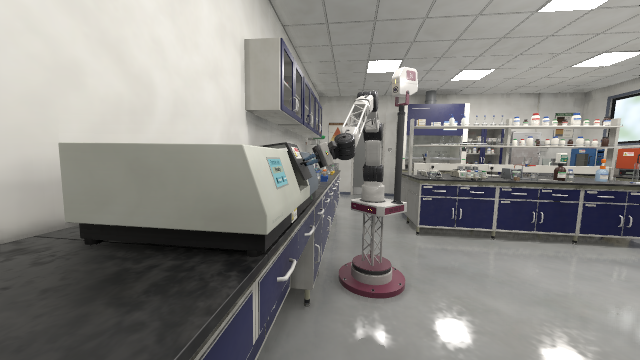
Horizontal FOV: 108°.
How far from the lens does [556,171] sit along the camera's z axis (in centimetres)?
320.3

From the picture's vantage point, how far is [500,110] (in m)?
6.049

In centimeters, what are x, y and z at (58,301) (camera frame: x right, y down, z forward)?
(-44.6, 20.7, 40.1)

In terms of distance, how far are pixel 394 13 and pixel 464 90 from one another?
13.255ft

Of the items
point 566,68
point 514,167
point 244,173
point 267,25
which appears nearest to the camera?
point 244,173

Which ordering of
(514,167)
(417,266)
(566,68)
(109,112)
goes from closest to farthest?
(109,112), (417,266), (514,167), (566,68)

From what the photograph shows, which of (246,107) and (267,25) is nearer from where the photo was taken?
(246,107)

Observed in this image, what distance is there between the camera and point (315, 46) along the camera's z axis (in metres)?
3.636

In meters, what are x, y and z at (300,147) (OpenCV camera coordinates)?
(-0.366, -0.610, 4.417)

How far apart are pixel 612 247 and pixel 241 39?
15.849ft

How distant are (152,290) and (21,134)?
27.28 inches

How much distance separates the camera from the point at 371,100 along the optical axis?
1.372m

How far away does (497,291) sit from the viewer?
74.31 inches

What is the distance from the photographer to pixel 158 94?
1.159 meters

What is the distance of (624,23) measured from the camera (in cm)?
289.6

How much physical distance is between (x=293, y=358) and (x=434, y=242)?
7.775ft

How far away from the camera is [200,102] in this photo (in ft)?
4.856

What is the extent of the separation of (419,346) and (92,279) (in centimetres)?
150.9

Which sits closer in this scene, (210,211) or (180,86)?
(210,211)

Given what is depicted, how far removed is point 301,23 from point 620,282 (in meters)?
4.199

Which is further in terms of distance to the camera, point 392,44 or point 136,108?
point 392,44

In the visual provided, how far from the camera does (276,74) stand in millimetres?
2025

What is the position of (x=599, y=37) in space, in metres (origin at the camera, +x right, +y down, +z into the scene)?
(3.835, -1.955, 3.230)
